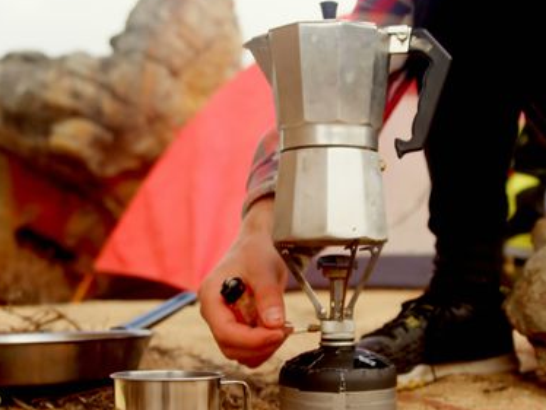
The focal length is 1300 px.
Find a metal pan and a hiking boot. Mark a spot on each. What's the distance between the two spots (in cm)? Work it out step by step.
Metal pan: pixel (50, 353), depth ≈ 142.6 cm
Hiking boot: pixel (443, 340), depth ≈ 164.5 cm
Offset in the image plane ≈ 45.1 cm
Depth offset = 164.5 - 142.6 = 21.9 cm
Total distance = √(offset in the image plane² + depth offset²) = √(45.1² + 21.9²) = 50.1 cm
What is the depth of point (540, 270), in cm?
158.5
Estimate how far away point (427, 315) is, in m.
1.637
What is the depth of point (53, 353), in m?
1.427
